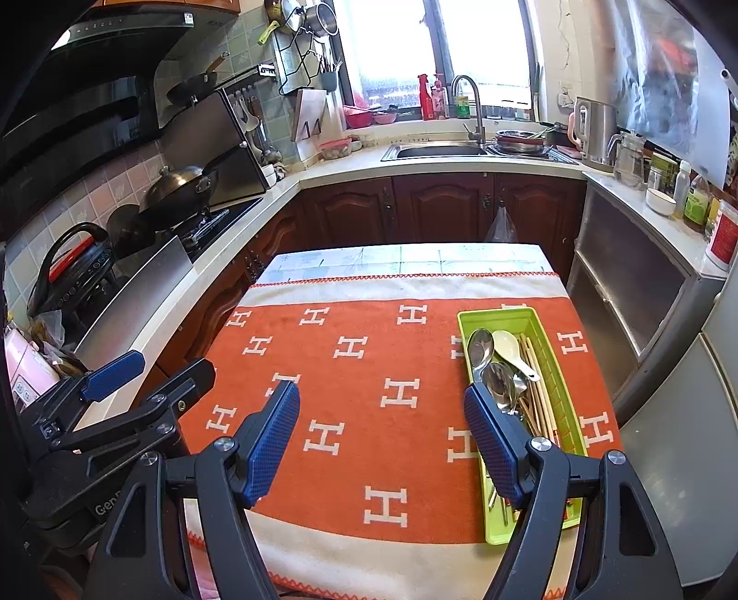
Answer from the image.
### How long would a straight line from the spot at pixel (356, 109) to the lime-green utensil tray located at (551, 375) be?
1.507 m.

### What's the range from the camera to the lime-green utensil tray located at (551, 375)?
0.306 m.

### depth from camera for the white ceramic spoon located at (508, 346)
0.371 m.

